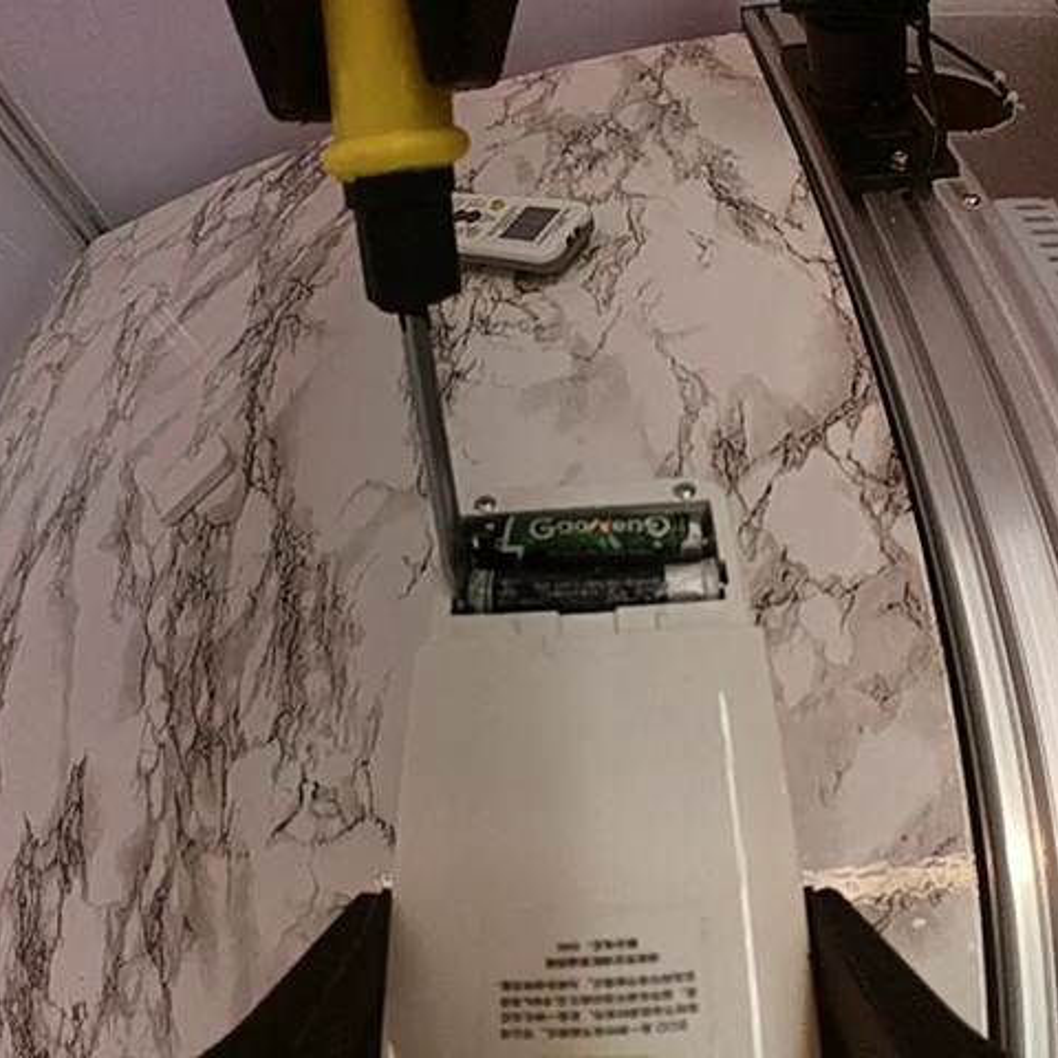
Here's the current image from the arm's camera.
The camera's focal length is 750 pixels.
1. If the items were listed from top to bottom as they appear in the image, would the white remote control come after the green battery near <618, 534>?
No.
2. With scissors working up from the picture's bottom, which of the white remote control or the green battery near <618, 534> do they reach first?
The green battery.
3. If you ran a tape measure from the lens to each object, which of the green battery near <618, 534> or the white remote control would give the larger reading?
The white remote control.
